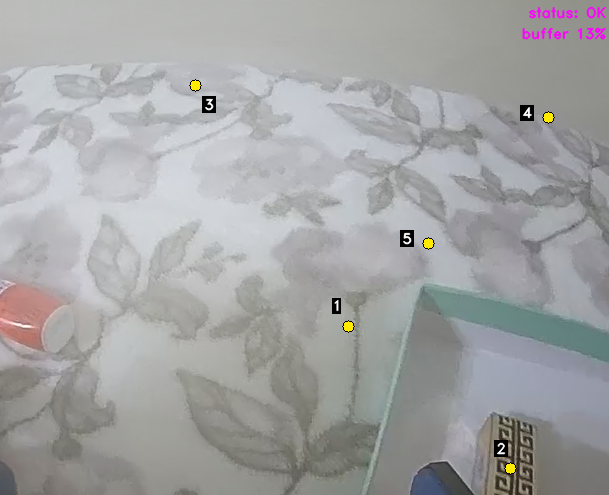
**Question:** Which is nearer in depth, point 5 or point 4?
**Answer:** point 5

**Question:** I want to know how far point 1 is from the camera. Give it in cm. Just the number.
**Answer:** 21.2

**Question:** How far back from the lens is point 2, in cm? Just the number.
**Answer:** 15.0

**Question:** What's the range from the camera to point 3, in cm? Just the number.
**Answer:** 33.1

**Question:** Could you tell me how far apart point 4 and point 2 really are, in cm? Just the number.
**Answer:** 26.4

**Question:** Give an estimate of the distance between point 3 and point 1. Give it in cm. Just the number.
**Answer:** 20.9

